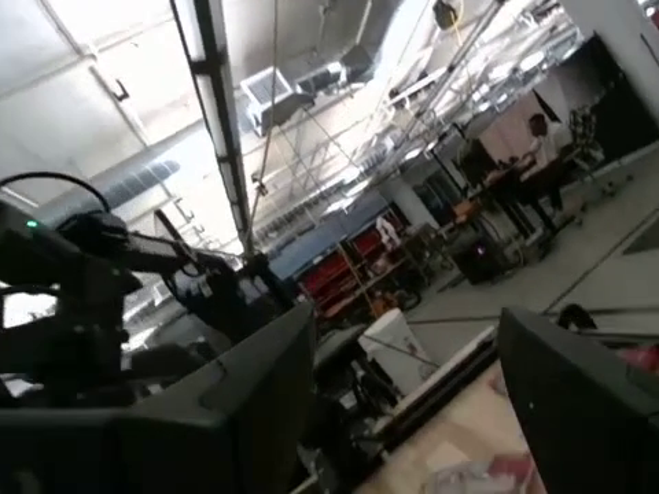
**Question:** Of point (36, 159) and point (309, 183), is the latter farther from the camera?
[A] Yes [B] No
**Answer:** A

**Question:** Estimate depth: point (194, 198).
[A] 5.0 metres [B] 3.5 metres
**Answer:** A

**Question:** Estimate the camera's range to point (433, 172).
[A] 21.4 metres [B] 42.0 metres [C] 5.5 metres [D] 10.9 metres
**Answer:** C

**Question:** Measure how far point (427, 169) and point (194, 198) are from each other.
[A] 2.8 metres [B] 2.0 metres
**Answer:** A

